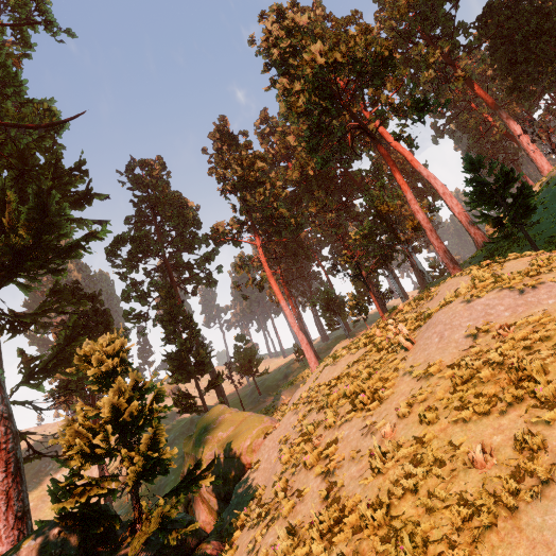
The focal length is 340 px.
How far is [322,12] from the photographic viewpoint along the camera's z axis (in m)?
36.9

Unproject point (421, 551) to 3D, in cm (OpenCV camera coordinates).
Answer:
(192, 361, 474)

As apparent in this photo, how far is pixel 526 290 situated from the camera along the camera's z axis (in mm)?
8610

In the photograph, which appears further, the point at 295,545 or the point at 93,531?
the point at 93,531

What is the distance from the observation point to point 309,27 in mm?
35758

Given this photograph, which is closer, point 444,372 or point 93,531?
point 444,372

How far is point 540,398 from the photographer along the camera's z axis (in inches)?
216

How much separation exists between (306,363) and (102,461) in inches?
1705

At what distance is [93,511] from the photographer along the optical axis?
35.3ft

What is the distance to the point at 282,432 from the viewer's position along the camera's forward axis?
1503 cm

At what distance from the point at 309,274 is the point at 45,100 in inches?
2014

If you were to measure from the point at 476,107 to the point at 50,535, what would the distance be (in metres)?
75.3

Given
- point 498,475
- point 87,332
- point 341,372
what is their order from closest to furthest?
point 498,475 → point 341,372 → point 87,332

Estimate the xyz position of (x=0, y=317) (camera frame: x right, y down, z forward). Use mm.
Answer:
(-23275, 3218, 29105)

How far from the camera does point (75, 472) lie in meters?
10.3

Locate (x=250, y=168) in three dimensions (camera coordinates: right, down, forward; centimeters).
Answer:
(-286, -1183, 3559)

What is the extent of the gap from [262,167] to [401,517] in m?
33.8

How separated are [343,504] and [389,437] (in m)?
1.58

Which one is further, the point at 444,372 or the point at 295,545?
the point at 444,372

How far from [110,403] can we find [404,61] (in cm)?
5220

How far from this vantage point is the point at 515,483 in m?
4.63

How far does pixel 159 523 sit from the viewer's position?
382 inches

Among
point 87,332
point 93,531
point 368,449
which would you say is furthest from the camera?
point 87,332
